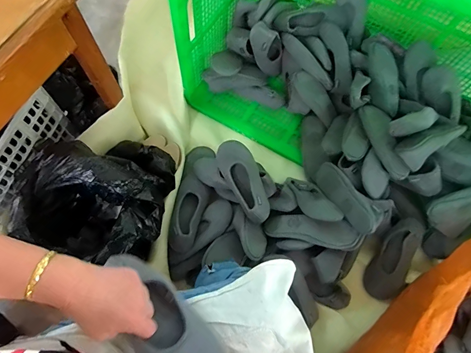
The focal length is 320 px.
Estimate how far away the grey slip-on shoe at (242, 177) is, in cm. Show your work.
Edge pixels: (224, 141), (266, 219)
Real span across the line of sight ≈ 24.4 cm
Span in the image = √((266 - 224)² + (219 - 141)²) = 89 px
Depth = focal length × real span / span in the image = 320 × 24.4 / 89 = 87.7 cm
